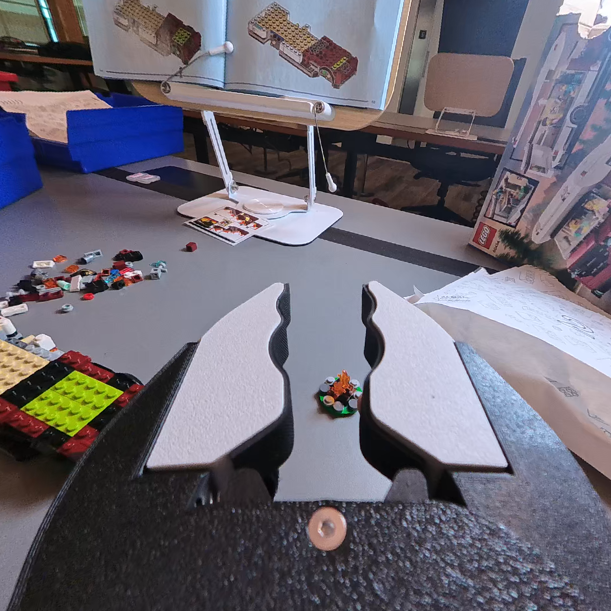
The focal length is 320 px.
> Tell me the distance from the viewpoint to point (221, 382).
About 82 mm.
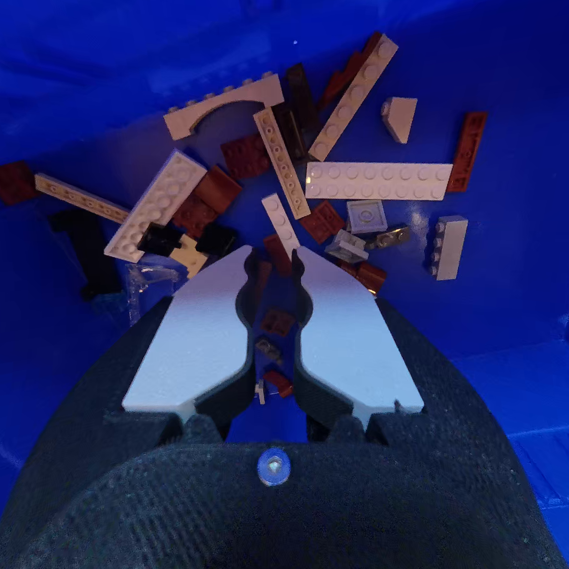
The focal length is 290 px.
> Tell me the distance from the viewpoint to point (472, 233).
About 147 mm.
